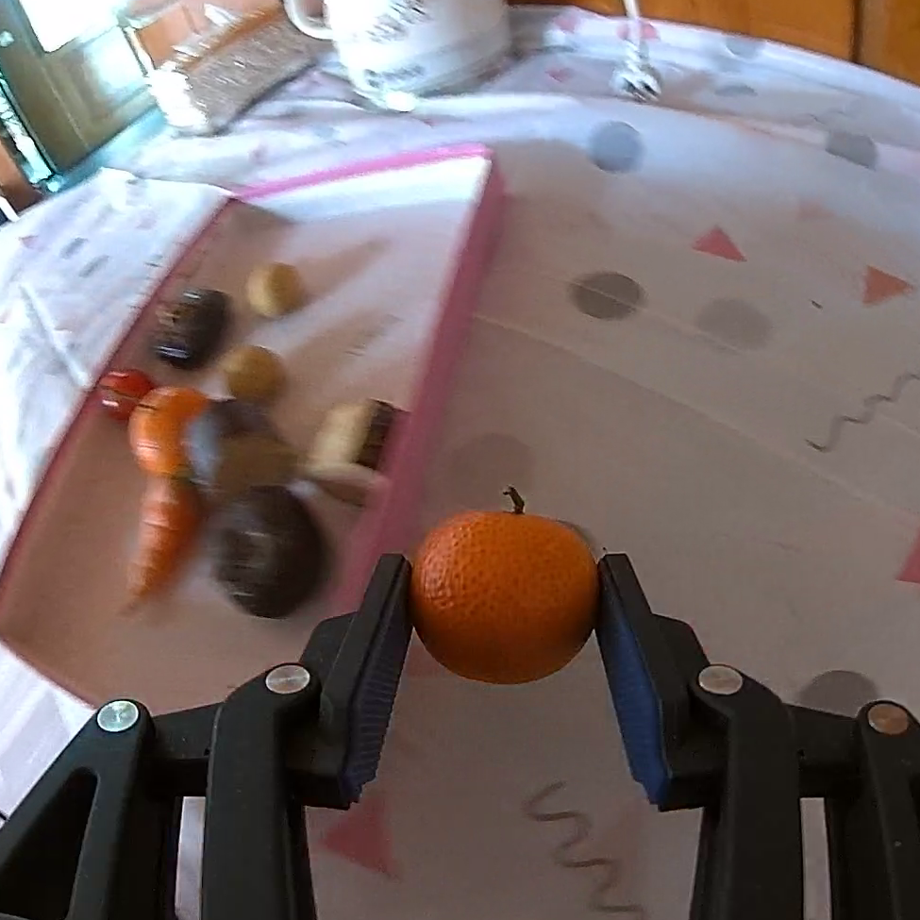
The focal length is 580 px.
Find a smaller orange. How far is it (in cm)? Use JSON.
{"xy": [501, 588], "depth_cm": 10.3}
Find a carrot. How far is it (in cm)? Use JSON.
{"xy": [171, 503], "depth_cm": 19.5}
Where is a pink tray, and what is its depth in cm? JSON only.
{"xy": [391, 242], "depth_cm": 29.5}
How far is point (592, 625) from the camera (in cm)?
11.0
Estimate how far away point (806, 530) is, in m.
0.167
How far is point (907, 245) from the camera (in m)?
0.233
